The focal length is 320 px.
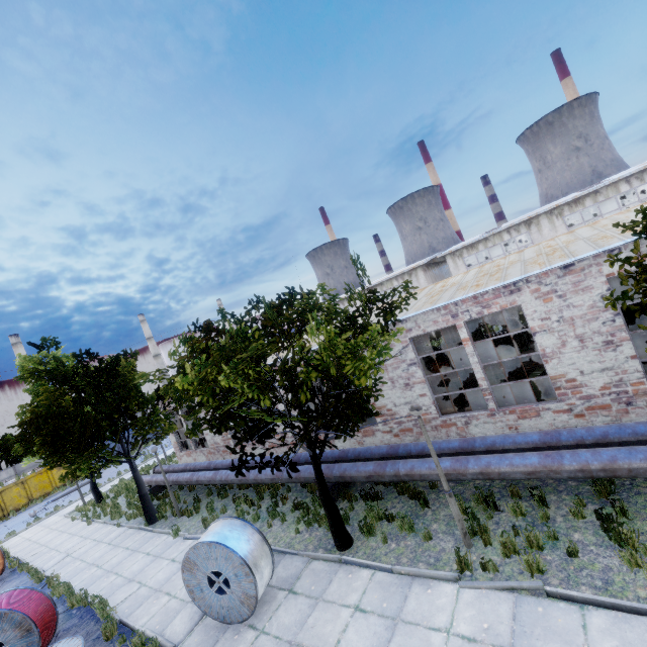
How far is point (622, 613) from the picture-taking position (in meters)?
5.01

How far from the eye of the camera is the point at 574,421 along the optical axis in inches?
376

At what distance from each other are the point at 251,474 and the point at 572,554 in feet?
34.9

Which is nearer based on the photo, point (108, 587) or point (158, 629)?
point (158, 629)

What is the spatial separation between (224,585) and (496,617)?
5.81 m

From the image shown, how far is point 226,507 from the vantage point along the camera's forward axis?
1393cm

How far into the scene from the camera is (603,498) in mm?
7168

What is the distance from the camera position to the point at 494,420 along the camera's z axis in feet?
35.3

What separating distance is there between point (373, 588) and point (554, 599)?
3458mm

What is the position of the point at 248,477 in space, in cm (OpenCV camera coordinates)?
(-310, 634, 1330)

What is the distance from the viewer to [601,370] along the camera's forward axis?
29.4 feet

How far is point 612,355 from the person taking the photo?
876cm

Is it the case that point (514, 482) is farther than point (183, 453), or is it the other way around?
point (183, 453)

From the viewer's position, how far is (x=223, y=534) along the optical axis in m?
7.82

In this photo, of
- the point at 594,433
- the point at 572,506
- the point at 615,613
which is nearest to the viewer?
the point at 615,613

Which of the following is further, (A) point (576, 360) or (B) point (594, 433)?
(A) point (576, 360)

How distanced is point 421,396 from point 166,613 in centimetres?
1003

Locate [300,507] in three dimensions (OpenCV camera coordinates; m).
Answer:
(-0.81, 6.58, 11.54)

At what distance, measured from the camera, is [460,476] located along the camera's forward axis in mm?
8273

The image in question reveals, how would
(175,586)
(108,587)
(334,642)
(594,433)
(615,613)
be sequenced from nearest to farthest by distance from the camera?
(615,613) → (334,642) → (594,433) → (175,586) → (108,587)

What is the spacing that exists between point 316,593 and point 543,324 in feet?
30.6

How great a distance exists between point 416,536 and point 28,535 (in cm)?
2659

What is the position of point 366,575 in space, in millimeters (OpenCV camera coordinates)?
(1005, 5902, 7570)
